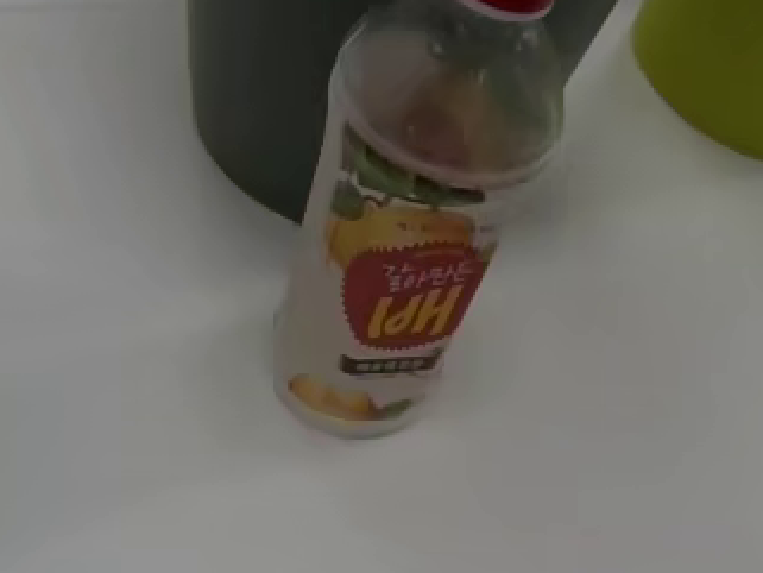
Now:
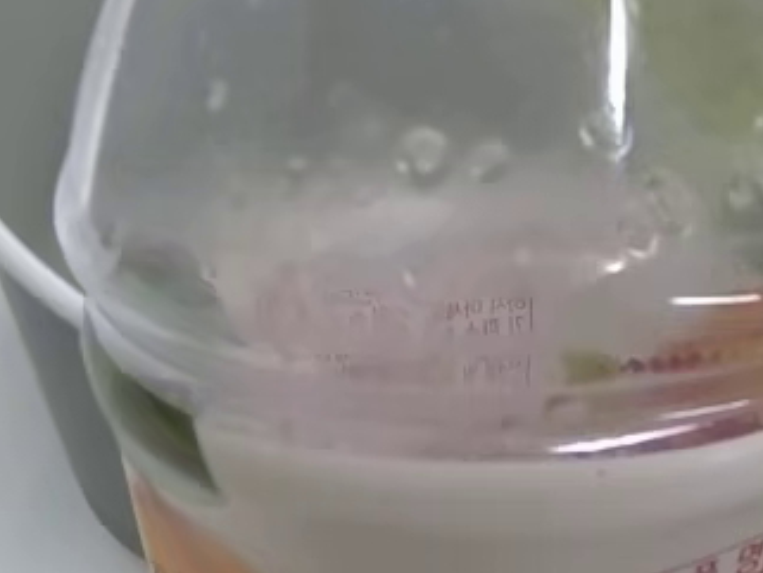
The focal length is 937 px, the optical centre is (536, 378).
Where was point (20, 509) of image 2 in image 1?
[157, 101]
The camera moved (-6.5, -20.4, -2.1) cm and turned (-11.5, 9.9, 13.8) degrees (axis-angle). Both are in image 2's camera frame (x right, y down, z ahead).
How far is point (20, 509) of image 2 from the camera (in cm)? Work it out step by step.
Same point in image 1: (157, 101)
Lens distortion: small
Without the rotation = (157, 101) rotated by (11.5, -9.9, -13.8) degrees = (-181, -17)
Parallax in y = -17 − 509 = -526 px
Pixels from centre = -17 − 378 = -395 px
Depth = (focal length × move down − pixels from centre × move ahead) ÷ parallax = (937 × (-20.4) − (-395) × (-2.1)) ÷ (-526) = (-19114.8 − 829.5) ÷ (-526) = -19944.3 ÷ (-526) = 37.9 cm
